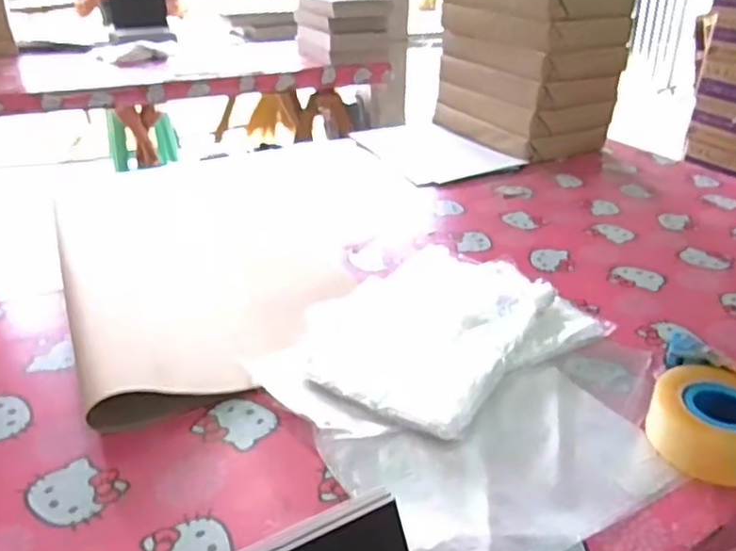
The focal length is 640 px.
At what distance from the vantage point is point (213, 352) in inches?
30.09

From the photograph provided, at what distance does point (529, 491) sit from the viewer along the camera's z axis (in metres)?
0.612

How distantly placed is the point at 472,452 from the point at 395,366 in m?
0.139

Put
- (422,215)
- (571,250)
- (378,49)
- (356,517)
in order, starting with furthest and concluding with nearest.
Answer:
(378,49), (422,215), (571,250), (356,517)

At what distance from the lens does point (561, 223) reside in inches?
45.04

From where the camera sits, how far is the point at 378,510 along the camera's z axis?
411mm

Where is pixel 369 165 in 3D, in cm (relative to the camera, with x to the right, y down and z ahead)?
(0.7, -24.1, 140.3)

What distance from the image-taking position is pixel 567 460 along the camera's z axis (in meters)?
0.647

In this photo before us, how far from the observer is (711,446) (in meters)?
0.608

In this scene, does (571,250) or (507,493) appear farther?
(571,250)

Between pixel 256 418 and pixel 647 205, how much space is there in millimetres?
869

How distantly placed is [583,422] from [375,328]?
0.893ft

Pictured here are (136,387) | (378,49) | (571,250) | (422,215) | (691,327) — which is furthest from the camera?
(378,49)

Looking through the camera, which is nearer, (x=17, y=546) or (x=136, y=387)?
(x=17, y=546)

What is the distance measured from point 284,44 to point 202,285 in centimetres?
190.3

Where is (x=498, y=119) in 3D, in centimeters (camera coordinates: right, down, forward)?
(30.6, -36.3, 147.7)

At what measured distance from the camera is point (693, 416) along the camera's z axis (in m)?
0.621

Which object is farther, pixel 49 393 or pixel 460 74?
pixel 460 74

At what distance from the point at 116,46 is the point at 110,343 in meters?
2.134

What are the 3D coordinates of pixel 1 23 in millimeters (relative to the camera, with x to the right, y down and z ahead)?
(-1353, -937, 2433)

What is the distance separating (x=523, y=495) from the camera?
0.607 m

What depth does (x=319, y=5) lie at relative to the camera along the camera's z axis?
7.569 ft

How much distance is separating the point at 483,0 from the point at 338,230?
641mm
